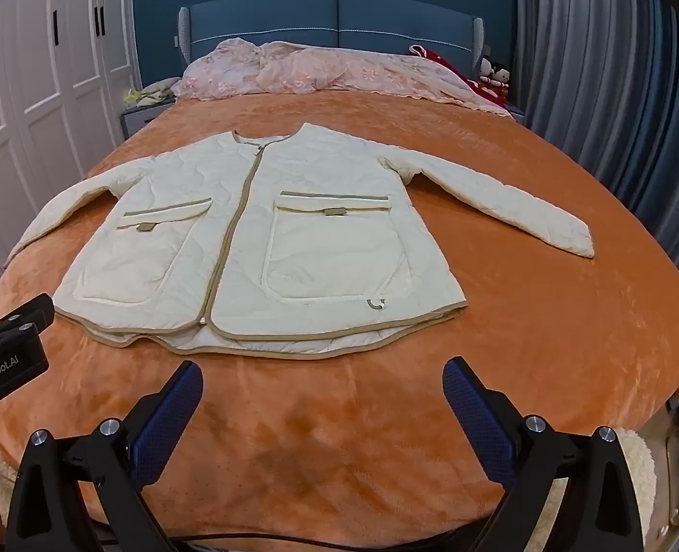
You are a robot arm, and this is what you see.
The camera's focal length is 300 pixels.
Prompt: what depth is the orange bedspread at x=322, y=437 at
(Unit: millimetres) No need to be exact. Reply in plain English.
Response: In camera coordinates, the orange bedspread at x=322, y=437 has a depth of 210 mm.

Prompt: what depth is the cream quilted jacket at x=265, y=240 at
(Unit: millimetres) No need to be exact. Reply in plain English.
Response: In camera coordinates, the cream quilted jacket at x=265, y=240 has a depth of 349 mm.

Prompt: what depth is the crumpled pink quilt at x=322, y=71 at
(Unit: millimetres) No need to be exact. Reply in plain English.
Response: In camera coordinates, the crumpled pink quilt at x=322, y=71 has a depth of 1154 mm.

